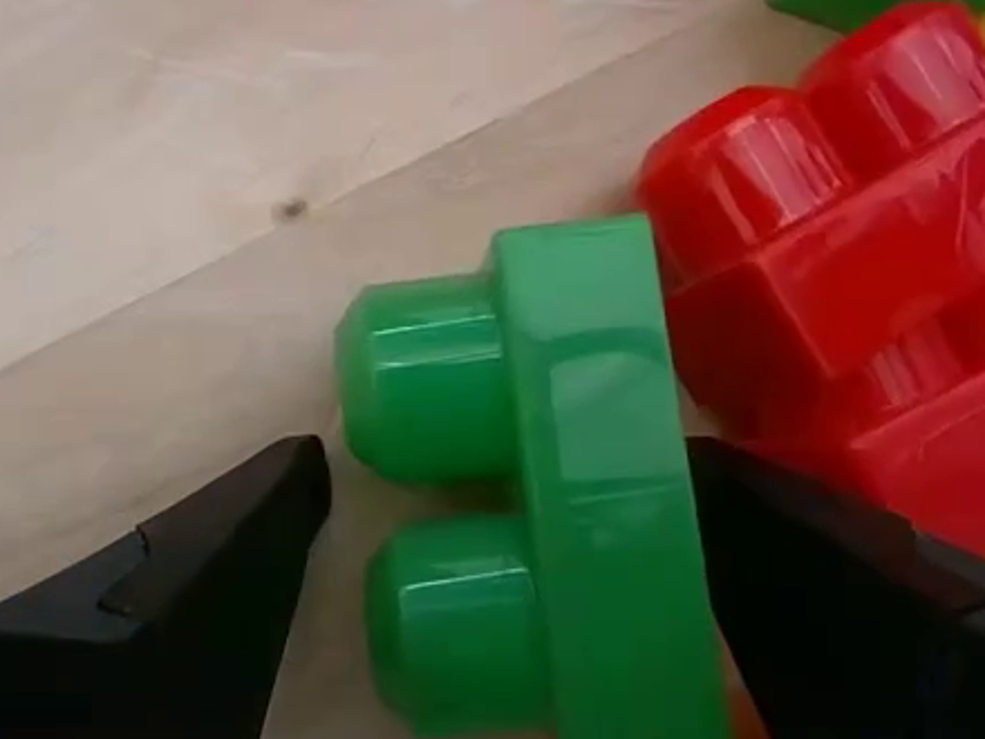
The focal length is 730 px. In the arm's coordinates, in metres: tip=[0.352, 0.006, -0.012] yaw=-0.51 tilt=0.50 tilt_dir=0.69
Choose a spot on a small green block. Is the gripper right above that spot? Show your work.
Small green block: pixel (560, 498)
Spot straight below the gripper: (487, 475)
Offset right in the picture ≈ -0.002 m
Offset up in the picture ≈ 0.000 m
Picture right, in the arm's axes = (cos(yaw), sin(yaw)) = (cos(-0.51), sin(-0.51)) = (0.873, -0.488)
Picture up, in the arm's axes = (-sin(yaw), cos(yaw)) = (0.488, 0.873)
Move = offset right * picture right + offset up * picture up = -0.002 * (0.873, -0.488) + 0.000 * (0.488, 0.873) = (-0.002, 0.001) m
Goal = tip + move = (0.352, 0.006) + (-0.002, 0.001) = (0.350, 0.007) m
Distance to move = sqrt((-0.002)^2 + 0.001^2) = 0.002 m
Lined up (within 0.02 m)? 0.002 < 0.02, so yes
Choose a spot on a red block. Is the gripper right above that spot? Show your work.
Red block: pixel (883, 231)
Spot straight below the gripper: (487, 475)
Offset right in the picture ≈ 0.041 m
Offset up in the picture ≈ 0.030 m
Picture right, in the arm's axes = (cos(yaw), sin(yaw)) = (cos(-0.51), sin(-0.51)) = (0.873, -0.488)
Picture up, in the arm's axes = (-sin(yaw), cos(yaw)) = (0.488, 0.873)
Move = offset right * picture right + offset up * picture up = 0.041 * (0.873, -0.488) + 0.030 * (0.488, 0.873) = (0.050, 0.006) m
Goal = tip + move = (0.352, 0.006) + (0.050, 0.006) = (0.402, 0.012) m
Distance to move = sqrt(0.050^2 + 0.006^2) = 0.050 m
Lined up (within 0.02 m)? 0.050 >= 0.02, so no
